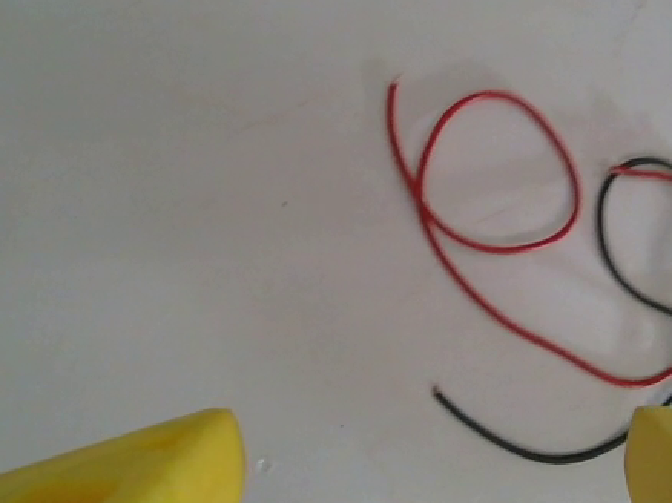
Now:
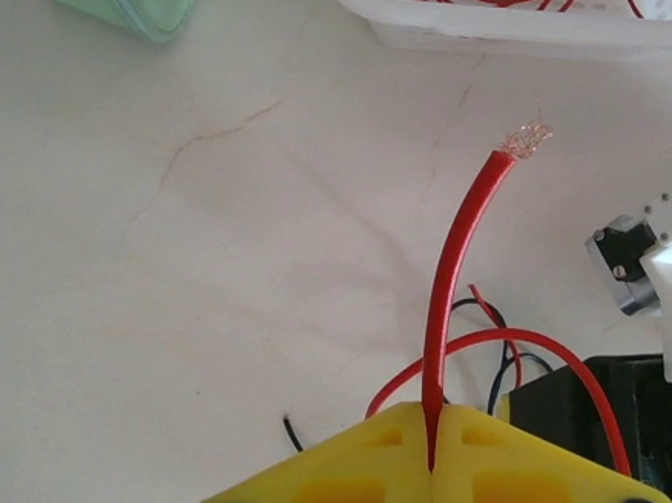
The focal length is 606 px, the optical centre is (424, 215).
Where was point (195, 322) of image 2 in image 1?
[298, 109]
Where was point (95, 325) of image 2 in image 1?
[160, 77]
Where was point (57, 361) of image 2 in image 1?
[96, 111]
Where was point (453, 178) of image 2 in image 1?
[665, 17]
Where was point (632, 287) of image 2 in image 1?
moved
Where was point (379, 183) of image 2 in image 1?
out of view
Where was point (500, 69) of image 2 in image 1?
out of view
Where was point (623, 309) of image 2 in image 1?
moved
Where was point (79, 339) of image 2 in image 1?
[133, 90]
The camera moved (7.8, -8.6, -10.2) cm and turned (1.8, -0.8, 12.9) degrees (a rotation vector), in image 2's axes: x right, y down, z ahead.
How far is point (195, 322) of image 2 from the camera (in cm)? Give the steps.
In image 1: (298, 109)
Lens distortion: small
With the camera's turn undone = (298, 109) rotated by (-1.8, 0.8, -12.9) degrees = (289, 158)
Shift in y = 158 − 322 = -164 px
Pixels from centre = 158 − 215 = -57 px
Depth = (focal length × move down − pixels from centre × move ahead) ÷ shift = (606 × (-8.6) − (-57) × (-10.2)) ÷ (-164) = (-5211.6 − 581.4) ÷ (-164) = -5793 ÷ (-164) = 35.3 cm
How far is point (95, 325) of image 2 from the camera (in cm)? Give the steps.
In image 1: (160, 77)
Lens distortion: small
With the camera's turn undone = (160, 77) rotated by (-1.8, 0.8, -12.9) degrees = (150, 158)
Shift in y = 158 − 325 = -167 px
Pixels from centre = 158 − 215 = -57 px
Depth = (focal length × move down − pixels from centre × move ahead) ÷ shift = (606 × (-8.6) − (-57) × (-10.2)) ÷ (-167) = (-5211.6 − 581.4) ÷ (-167) = -5793 ÷ (-167) = 34.7 cm
